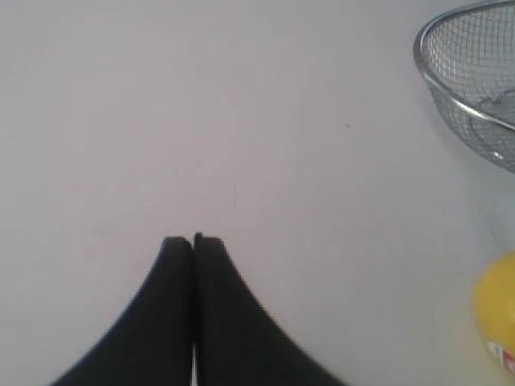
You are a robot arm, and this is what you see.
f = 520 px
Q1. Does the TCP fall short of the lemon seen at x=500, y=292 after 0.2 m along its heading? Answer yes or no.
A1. no

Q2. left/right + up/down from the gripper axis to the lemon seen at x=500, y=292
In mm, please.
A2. 142 mm to the right, then 80 mm down

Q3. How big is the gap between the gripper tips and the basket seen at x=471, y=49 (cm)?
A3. roughly 40.3 cm

